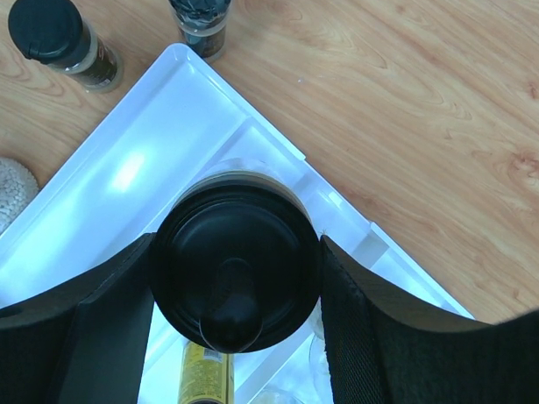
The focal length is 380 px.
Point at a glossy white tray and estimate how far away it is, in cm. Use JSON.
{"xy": [182, 130], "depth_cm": 32.6}
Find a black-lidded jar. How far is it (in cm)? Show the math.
Pixel: (55, 39)
Opposite edges: (43, 63), (89, 23)
Span in the image = √((89 − 43)² + (63 − 23)²) = 61 px
Actual span ≈ 3.6 cm
Distance = focal length × actual span ÷ span in the image = 380 × 3.6 ÷ 61 = 22.4 cm
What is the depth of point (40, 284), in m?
0.324
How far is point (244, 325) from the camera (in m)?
0.098
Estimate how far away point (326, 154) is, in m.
0.341
